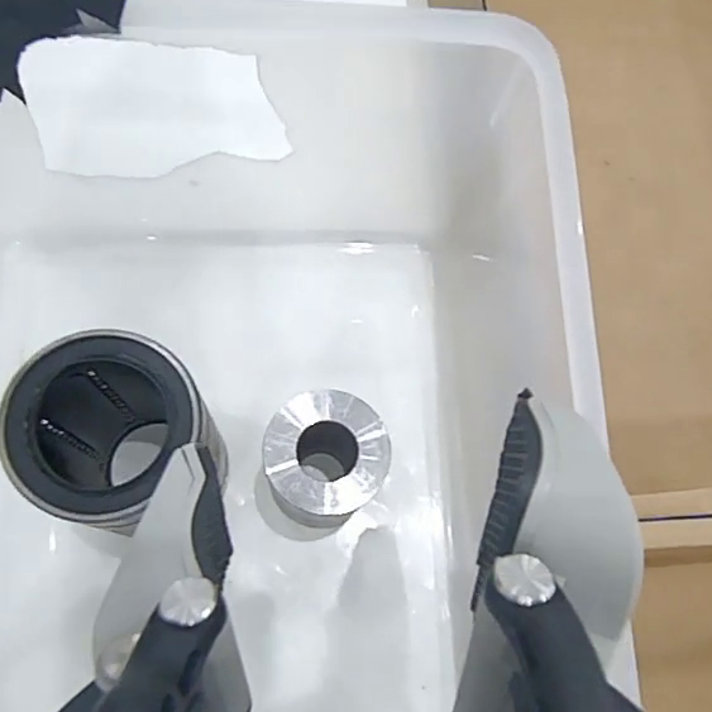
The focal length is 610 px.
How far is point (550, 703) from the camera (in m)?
0.07
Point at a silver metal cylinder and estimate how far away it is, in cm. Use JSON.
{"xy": [329, 450], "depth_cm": 19.4}
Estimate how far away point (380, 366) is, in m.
0.24
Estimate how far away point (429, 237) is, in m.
0.25
